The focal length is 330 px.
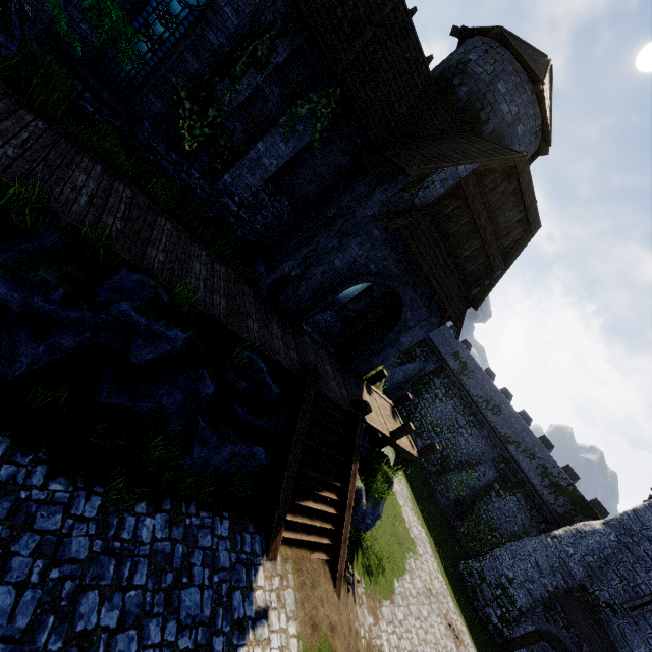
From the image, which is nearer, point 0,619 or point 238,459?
point 0,619

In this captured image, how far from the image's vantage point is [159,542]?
573cm

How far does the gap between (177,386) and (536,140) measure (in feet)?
51.9

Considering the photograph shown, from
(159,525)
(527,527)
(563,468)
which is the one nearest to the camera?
(159,525)

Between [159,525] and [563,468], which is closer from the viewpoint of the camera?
[159,525]

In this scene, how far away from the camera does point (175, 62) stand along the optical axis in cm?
881

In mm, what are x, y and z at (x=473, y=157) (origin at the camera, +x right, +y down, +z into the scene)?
(4396, -5034, 9734)

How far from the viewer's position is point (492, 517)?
27594 millimetres

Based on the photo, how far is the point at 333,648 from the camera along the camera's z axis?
26.2 feet

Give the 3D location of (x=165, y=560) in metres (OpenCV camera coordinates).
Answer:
(-2.77, 4.05, 5.63)

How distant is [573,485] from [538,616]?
9.50m

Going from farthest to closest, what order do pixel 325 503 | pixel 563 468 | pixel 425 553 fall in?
1. pixel 563 468
2. pixel 425 553
3. pixel 325 503

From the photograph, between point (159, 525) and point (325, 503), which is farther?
point (325, 503)

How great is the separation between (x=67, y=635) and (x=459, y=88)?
56.7ft

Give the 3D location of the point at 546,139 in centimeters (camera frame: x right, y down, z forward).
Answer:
(868, -736, 1284)

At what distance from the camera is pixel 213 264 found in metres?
9.32

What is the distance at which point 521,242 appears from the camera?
39.1ft

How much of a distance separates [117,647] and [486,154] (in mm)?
13482

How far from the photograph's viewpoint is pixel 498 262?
12203 mm

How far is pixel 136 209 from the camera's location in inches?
297

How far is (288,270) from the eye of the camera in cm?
1074

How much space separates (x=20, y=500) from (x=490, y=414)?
112ft

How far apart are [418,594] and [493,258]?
54.0ft
